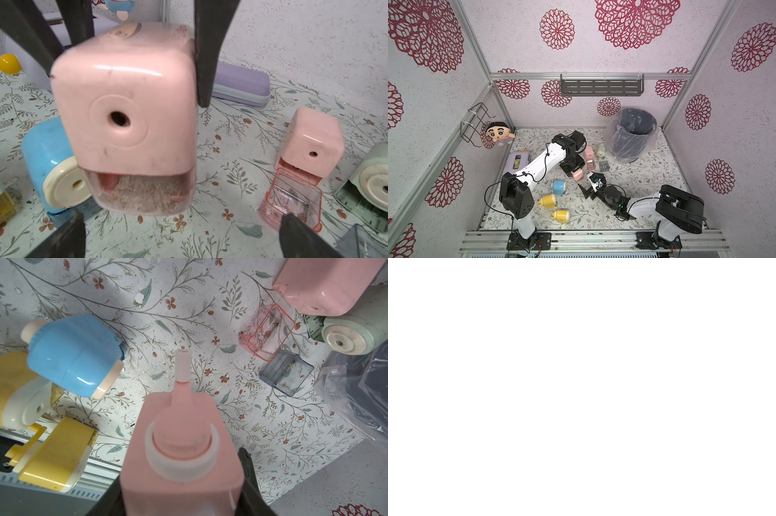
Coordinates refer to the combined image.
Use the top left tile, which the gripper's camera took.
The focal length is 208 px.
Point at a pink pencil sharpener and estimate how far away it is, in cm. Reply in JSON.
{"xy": [124, 109], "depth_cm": 7.3}
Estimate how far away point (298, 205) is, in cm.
25.7
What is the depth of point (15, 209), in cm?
20.8
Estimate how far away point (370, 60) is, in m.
0.45
